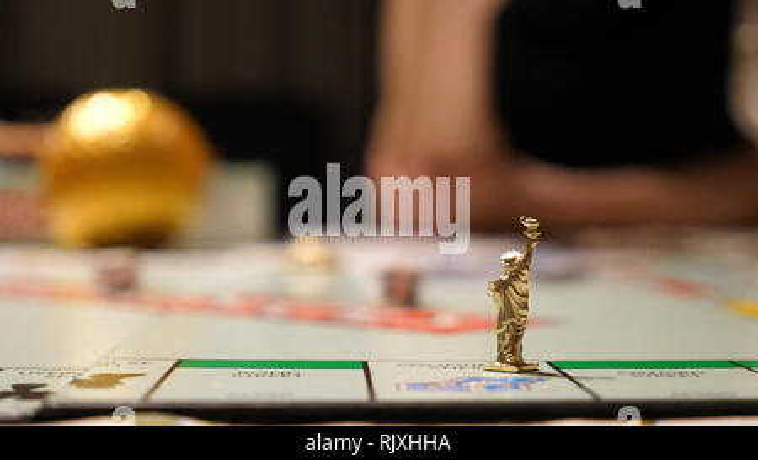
Which object, the statue's base or the miniature statue of liberty figurine, has the longer longest side?
=> The miniature statue of liberty figurine.
So how far away from us is the statue's base in this picture?
=> ~0.253 m.
At what distance from the camera does the miniature statue of liberty figurine appear?
=> ~0.260 m.
How far from the miniature statue of liberty figurine at pixel (514, 304) is the statue's base at pixel (511, 368)?
=> ~0.015 m.
